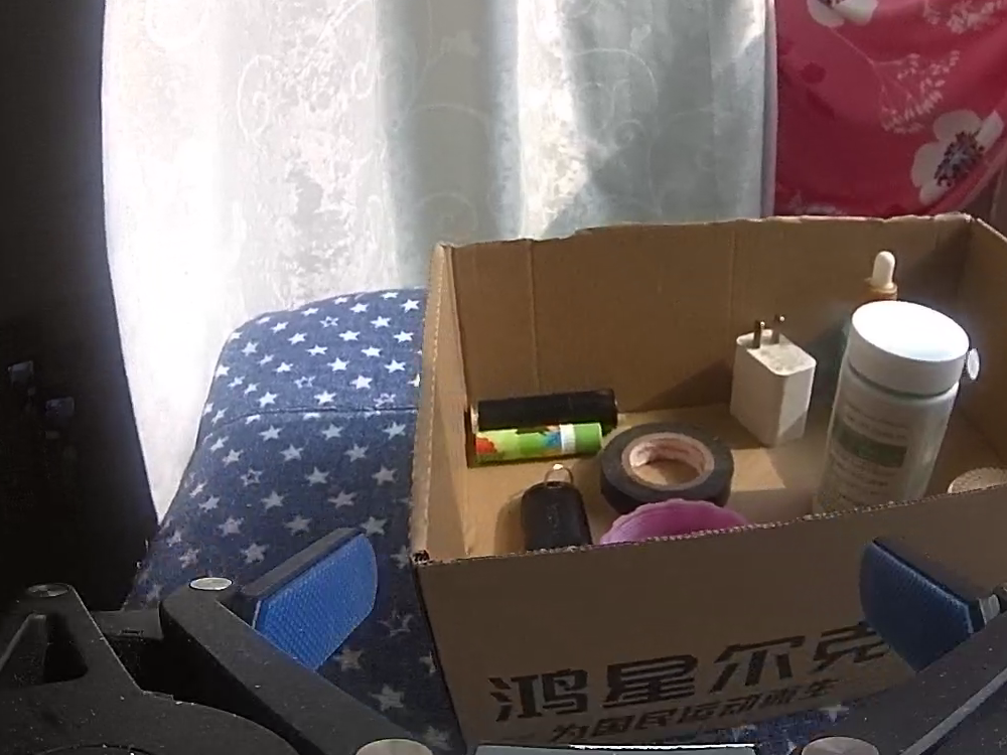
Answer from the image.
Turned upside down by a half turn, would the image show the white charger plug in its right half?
no

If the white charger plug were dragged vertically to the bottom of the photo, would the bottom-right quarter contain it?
yes

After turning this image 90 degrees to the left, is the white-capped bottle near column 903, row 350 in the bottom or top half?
top

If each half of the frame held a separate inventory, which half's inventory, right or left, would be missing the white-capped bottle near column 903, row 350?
left

